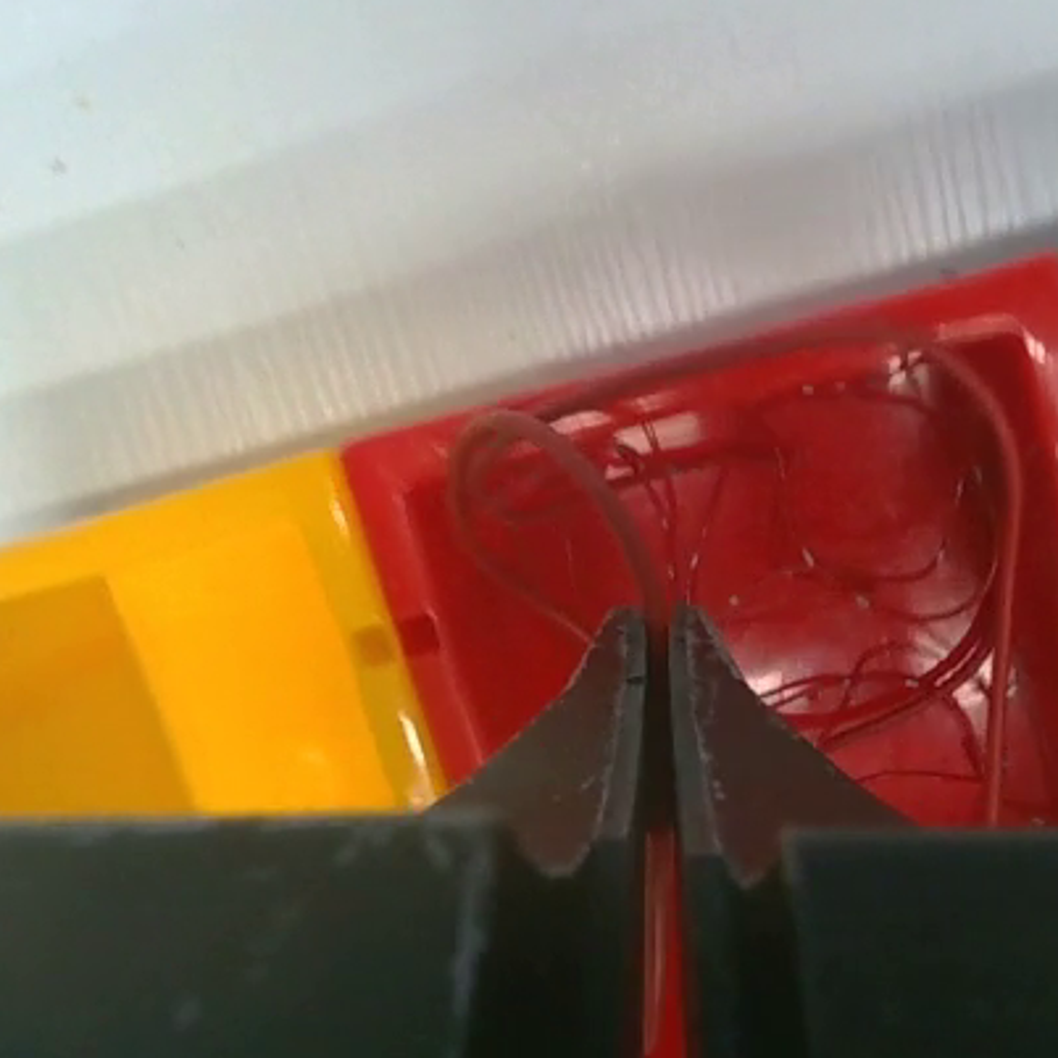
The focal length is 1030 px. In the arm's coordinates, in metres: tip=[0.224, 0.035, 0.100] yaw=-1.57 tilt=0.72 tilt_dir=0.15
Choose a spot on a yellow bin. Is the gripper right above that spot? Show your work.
Yellow bin: pixel (182, 654)
Going straight down, the gripper lands at: (715, 514)
Gap right in the image ≈ -0.138 m
Gap up in the image ≈ -0.040 m
Image right, in the arm's axes = (cos(yaw), sin(yaw)) = (cos(-1.57), sin(-1.57)) = (0.001, -1.000)
Image up, in the arm's axes = (-sin(yaw), cos(yaw)) = (1.000, 0.001)
Move = gap right × image right + gap up × image up = -0.138 × (0.001, -1.000) + (-0.040) × (1.000, 0.001) = (-0.040, 0.138) m
Goal = tip + move = (0.224, 0.035) + (-0.040, 0.138) = (0.184, 0.173) m
Length of the move = √((-0.040)² + 0.138²) = 0.144 m
Lined up (within 0.02 m)? 0.144 ≥ 0.02, so no
